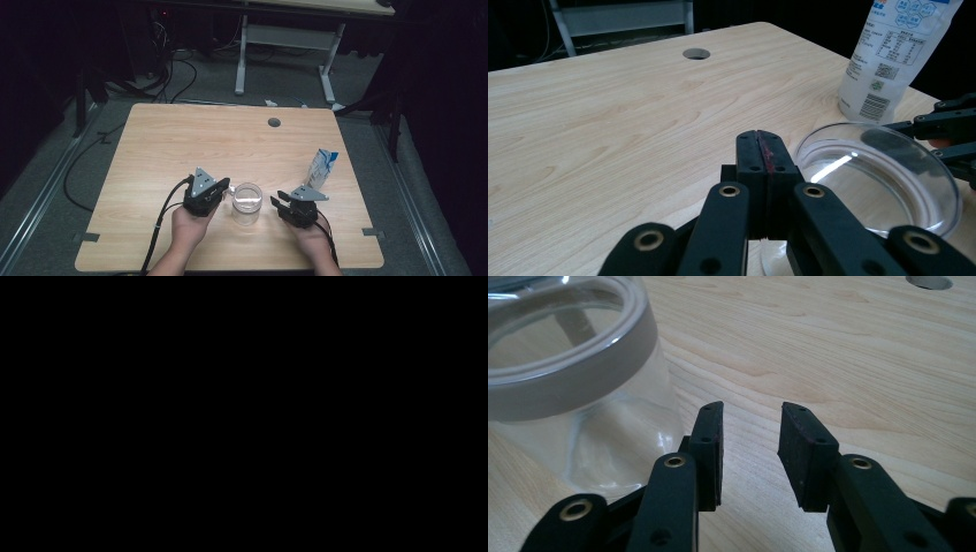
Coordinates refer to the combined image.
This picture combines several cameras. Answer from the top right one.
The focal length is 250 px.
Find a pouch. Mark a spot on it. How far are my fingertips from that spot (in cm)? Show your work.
Where the fingertips would meet: pixel (754, 152), depth ≈ 11.2 cm
Pouch: pixel (896, 52), depth ≈ 26.5 cm
Forward = object depth - fingertip depth = 26.5 - 11.2 = 15.3 cm
Right of the fingertips ≈ 16.6 cm
Down from the fingertips ≈ -9.8 cm
Straight-line distance = √(forward² + right² + down²) = √(15.3² + 16.6² + (-9.8)²) = 24.6 cm
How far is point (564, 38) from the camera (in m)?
1.324
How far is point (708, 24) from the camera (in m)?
1.981
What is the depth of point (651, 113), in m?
0.312
